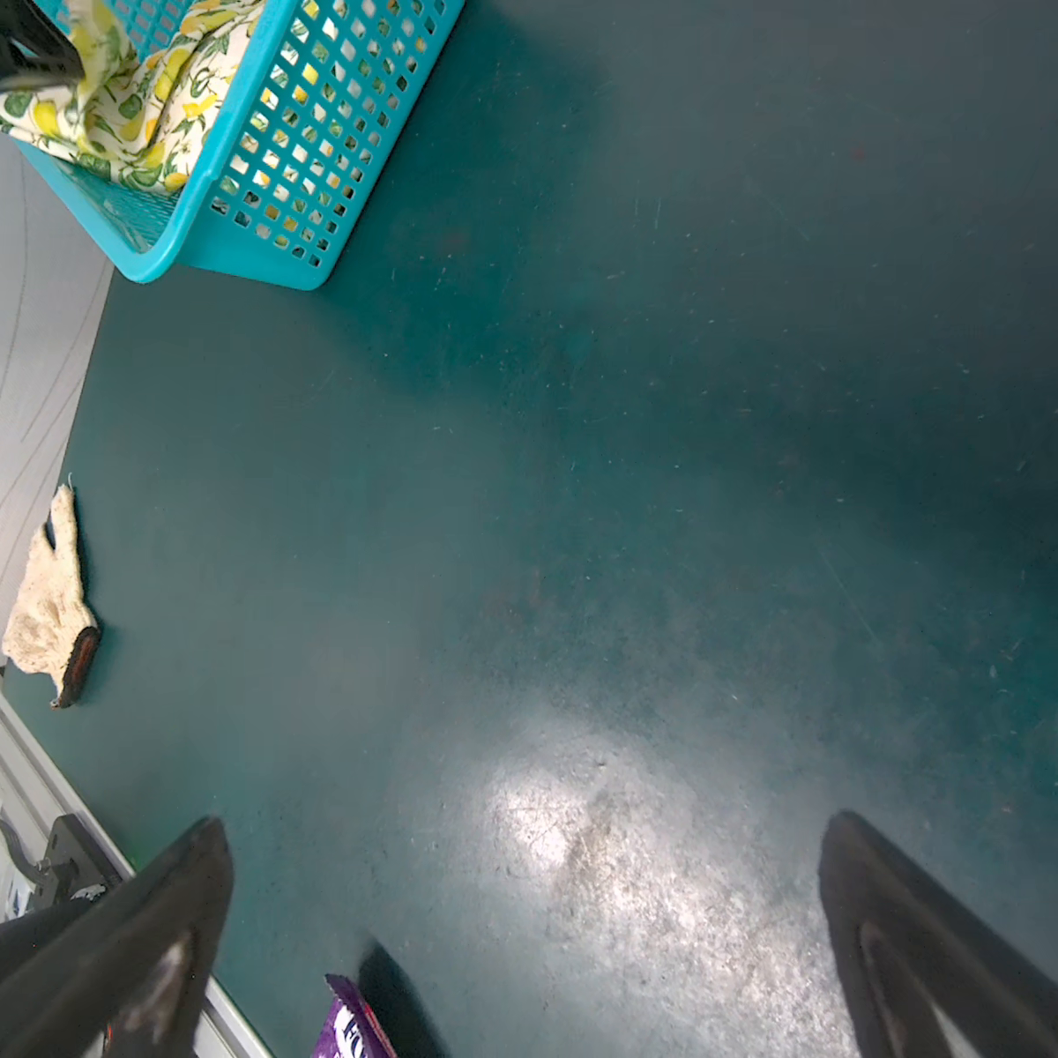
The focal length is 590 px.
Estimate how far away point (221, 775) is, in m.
0.371
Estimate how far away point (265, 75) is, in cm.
26.6
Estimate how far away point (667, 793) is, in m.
0.232
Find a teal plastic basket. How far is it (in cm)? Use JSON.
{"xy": [337, 63], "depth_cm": 30.7}
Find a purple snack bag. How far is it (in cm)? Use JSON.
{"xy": [349, 1019], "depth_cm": 27.2}
